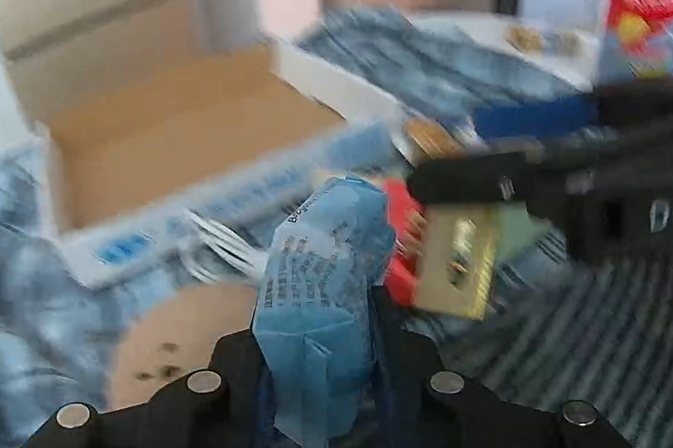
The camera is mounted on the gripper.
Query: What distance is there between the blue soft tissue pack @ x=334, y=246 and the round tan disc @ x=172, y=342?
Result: 9.8 cm
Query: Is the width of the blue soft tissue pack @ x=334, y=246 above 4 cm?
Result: no
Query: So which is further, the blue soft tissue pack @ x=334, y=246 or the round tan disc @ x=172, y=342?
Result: the round tan disc
